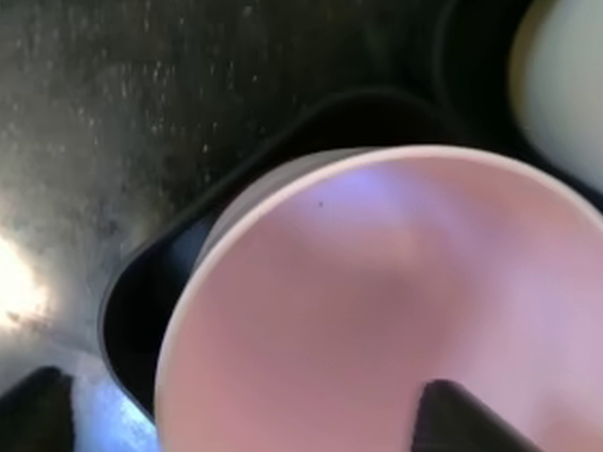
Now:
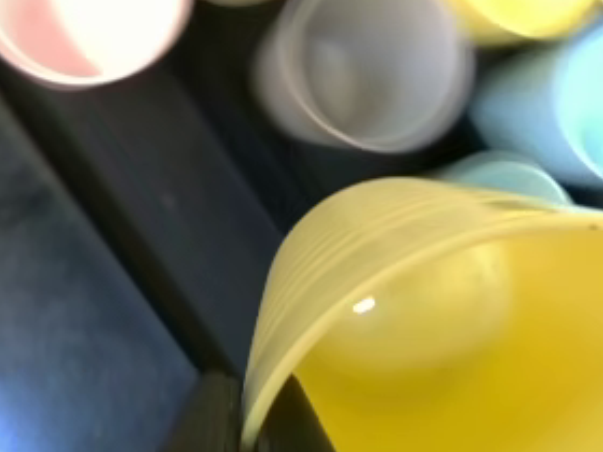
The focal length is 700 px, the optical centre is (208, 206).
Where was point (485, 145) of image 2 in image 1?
out of view
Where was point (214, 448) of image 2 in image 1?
on the gripper
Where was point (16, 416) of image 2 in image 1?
out of view
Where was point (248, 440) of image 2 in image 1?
on the gripper
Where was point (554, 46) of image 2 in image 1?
out of view
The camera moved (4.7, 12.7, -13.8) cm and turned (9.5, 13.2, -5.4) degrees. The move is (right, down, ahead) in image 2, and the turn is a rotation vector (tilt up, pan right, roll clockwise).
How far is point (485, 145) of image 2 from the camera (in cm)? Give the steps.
Match in image 1: out of view, so can't triangulate
Estimated depth ≈ 33.6 cm
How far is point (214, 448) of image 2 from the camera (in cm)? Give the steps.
Match in image 1: it moves with the camera, so can't triangulate
Estimated depth ≈ 7.5 cm
